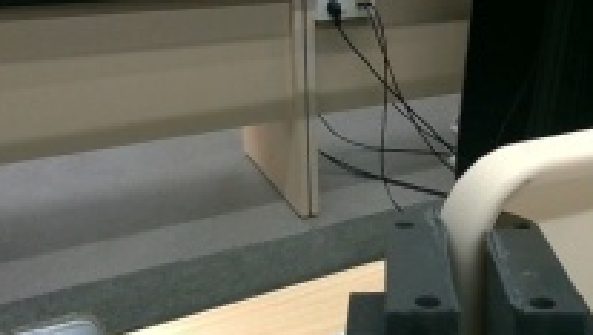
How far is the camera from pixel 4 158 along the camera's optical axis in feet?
5.315

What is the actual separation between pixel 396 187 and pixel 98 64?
1007mm

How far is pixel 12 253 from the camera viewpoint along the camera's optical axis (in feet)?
6.191

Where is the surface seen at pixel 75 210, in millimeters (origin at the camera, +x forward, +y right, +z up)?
(2100, -681, -141)

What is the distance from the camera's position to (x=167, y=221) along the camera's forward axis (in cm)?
200.3

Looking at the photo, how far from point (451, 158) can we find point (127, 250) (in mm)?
1110

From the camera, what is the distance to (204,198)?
6.996ft

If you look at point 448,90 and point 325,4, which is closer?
point 325,4

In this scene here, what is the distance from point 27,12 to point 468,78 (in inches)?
39.95

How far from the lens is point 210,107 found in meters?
1.731

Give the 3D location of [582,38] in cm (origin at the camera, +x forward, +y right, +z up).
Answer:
(137.0, 65.8, 30.1)

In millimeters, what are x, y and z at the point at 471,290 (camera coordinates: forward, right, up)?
(101, 30, -21)

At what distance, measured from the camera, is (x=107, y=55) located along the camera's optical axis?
159.0 centimetres

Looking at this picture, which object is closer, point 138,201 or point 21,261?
point 21,261

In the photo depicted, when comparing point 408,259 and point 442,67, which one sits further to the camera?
point 442,67

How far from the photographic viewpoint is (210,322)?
504mm

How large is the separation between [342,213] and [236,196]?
373 millimetres

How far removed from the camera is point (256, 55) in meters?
1.707

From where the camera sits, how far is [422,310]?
0.250 ft

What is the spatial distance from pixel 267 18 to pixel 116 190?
35.21 inches

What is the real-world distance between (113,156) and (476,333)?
8.093ft

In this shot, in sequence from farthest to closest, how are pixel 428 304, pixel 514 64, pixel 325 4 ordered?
pixel 325 4, pixel 514 64, pixel 428 304

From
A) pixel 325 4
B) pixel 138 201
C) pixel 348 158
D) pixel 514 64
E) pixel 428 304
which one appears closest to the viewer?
pixel 428 304
